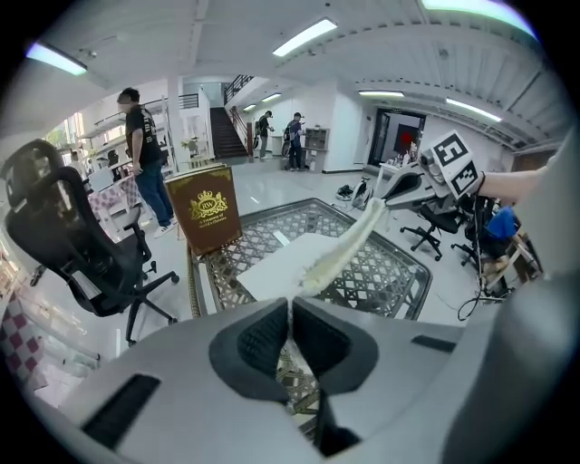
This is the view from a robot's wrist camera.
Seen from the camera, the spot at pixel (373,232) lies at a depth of 0.48 meters.
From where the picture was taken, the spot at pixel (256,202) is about 2.22 meters away.
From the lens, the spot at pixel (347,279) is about 0.33 meters away.
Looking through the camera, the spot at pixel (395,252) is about 0.40 meters away.
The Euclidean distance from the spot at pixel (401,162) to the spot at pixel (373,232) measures 2.85 meters.
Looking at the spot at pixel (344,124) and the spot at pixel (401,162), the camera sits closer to the spot at pixel (401,162).
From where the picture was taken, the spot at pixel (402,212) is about 2.15 meters away.
